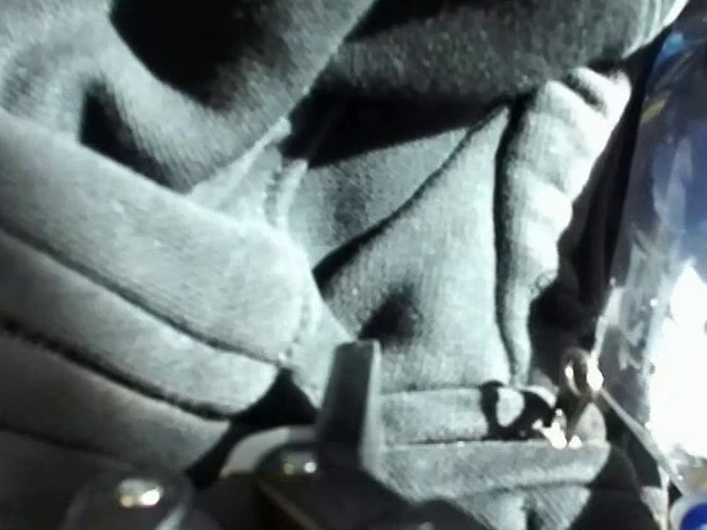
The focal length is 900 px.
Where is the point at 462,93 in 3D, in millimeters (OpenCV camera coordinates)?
(23, -36, 187)

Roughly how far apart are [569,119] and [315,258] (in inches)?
2.64

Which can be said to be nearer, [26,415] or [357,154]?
[26,415]

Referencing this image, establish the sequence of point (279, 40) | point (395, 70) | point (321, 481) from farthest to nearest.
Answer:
point (395, 70), point (279, 40), point (321, 481)

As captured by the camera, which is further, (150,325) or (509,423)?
(509,423)

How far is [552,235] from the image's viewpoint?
0.21m

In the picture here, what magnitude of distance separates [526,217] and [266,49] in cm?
7.6

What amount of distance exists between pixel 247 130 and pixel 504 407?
0.272ft

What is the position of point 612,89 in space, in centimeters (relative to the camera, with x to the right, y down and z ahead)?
(6.2, -4.2, 20.8)

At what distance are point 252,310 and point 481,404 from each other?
0.07m

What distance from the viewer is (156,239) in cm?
13.7

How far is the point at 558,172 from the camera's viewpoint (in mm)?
208

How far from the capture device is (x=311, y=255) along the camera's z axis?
199 millimetres

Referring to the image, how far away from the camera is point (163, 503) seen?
0.11 m

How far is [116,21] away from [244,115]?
1.10 inches

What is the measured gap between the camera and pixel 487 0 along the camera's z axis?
17.0 cm

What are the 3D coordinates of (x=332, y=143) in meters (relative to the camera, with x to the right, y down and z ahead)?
(-0.004, -0.026, 0.196)

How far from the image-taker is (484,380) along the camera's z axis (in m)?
0.20

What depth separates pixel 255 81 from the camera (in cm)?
16.3

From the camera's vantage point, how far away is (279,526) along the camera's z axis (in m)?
0.11

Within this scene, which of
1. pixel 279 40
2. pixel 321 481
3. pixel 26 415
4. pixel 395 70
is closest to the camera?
pixel 321 481

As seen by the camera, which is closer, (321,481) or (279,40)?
(321,481)

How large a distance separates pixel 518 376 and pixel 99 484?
116mm
